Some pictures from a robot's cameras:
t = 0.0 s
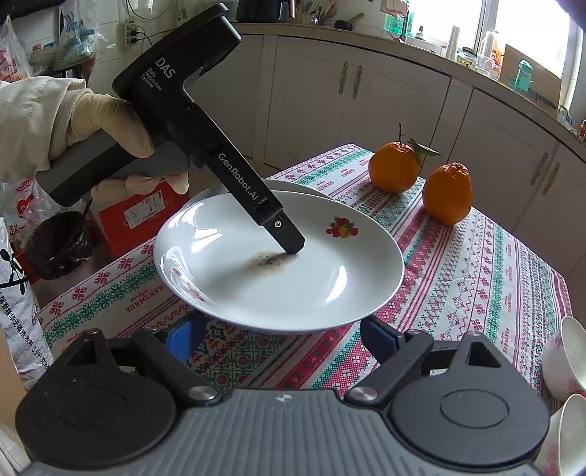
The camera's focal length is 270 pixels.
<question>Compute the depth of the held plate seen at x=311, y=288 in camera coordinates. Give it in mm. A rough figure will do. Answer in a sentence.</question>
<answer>The held plate seen at x=311, y=288 sits 165mm from the camera.</answer>
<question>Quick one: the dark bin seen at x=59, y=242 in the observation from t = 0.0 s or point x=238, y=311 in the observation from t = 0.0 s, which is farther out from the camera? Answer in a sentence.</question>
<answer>Of point x=238, y=311 in the observation from t = 0.0 s and the dark bin seen at x=59, y=242 in the observation from t = 0.0 s, the more distant from the viewpoint is the dark bin seen at x=59, y=242 in the observation from t = 0.0 s.</answer>
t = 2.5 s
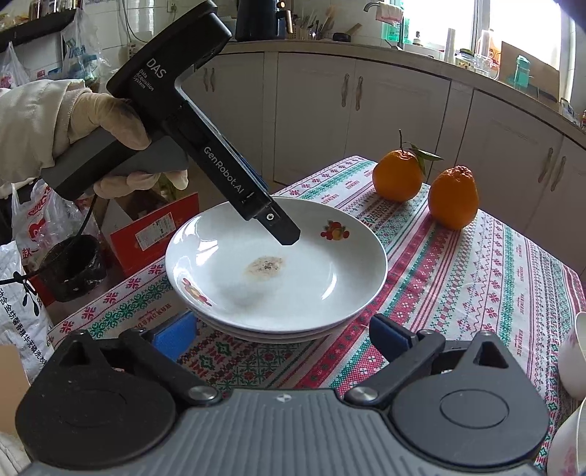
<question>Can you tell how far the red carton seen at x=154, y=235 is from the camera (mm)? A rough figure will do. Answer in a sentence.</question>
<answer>The z-distance from the camera to the red carton seen at x=154, y=235 is 748mm.</answer>
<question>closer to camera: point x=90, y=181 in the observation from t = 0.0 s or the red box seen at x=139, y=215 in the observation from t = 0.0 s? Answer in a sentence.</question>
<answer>Point x=90, y=181 in the observation from t = 0.0 s and the red box seen at x=139, y=215 in the observation from t = 0.0 s differ in depth, and the closer of them is point x=90, y=181 in the observation from t = 0.0 s.</answer>
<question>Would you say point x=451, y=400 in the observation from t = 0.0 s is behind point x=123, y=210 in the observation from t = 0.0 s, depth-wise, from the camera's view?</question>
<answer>No.</answer>
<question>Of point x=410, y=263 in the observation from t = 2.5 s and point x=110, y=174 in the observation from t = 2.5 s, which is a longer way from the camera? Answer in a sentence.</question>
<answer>In terms of distance to the camera, between point x=410, y=263 in the observation from t = 2.5 s and point x=110, y=174 in the observation from t = 2.5 s the larger belongs to point x=410, y=263 in the observation from t = 2.5 s.</answer>
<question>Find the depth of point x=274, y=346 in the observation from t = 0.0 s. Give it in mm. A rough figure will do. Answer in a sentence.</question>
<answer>Seen from the camera, point x=274, y=346 in the observation from t = 0.0 s lies at a depth of 201mm.</answer>
